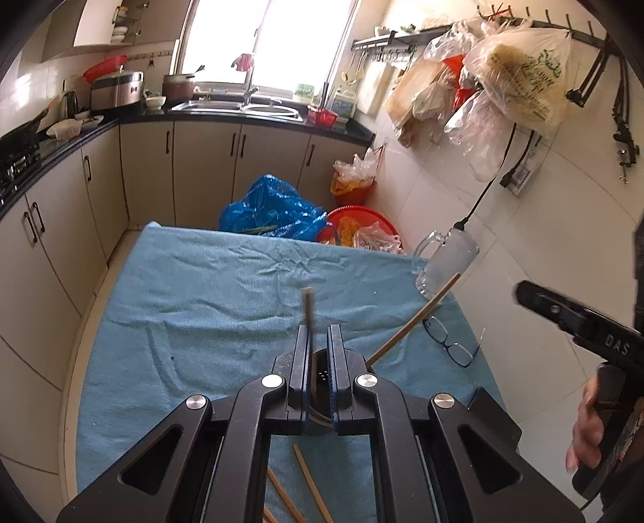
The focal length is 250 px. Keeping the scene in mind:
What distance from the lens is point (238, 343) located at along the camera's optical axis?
318 millimetres

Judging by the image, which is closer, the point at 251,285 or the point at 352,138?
the point at 251,285

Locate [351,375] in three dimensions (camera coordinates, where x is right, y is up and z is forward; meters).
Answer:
(0.012, -0.040, 0.085)

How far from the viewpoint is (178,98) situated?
3.542ft

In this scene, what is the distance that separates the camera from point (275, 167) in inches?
49.44

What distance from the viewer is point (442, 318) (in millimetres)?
472

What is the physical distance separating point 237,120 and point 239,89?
646 mm

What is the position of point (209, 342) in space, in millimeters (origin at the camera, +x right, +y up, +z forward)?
(-151, -102, 302)

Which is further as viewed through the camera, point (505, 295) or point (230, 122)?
point (230, 122)

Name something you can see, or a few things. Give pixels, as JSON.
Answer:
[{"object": "glass mug", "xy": [447, 261]}]

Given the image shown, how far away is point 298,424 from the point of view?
6.7 centimetres

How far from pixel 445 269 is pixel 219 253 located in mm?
445

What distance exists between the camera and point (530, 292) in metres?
0.127

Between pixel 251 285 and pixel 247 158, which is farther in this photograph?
pixel 247 158

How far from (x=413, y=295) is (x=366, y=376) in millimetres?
462

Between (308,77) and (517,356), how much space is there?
6.296 feet

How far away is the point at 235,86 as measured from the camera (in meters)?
1.342

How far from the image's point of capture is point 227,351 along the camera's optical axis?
30.3 cm
